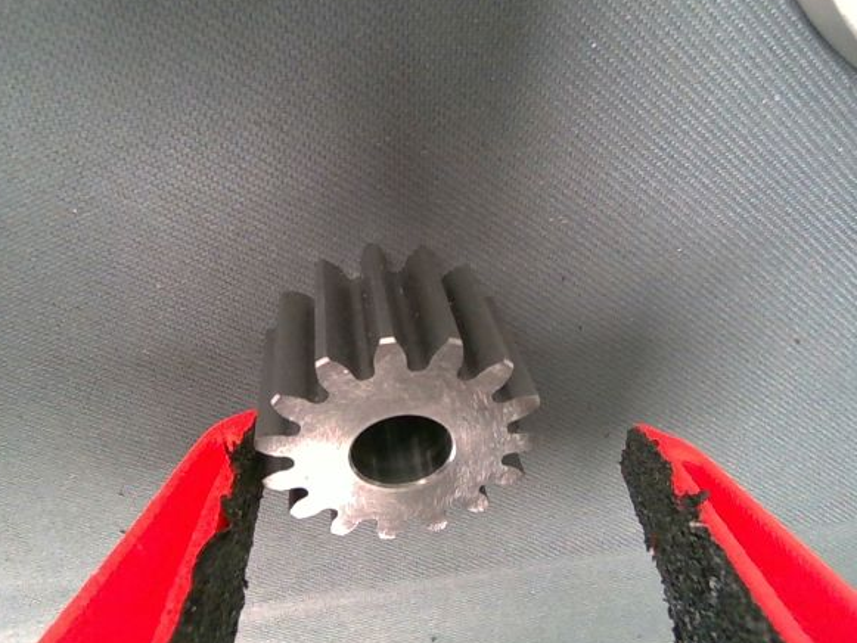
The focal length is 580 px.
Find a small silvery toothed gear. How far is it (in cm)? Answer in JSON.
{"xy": [400, 391], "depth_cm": 7.5}
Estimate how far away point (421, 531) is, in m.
0.14
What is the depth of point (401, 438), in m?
0.09
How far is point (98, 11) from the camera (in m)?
0.07
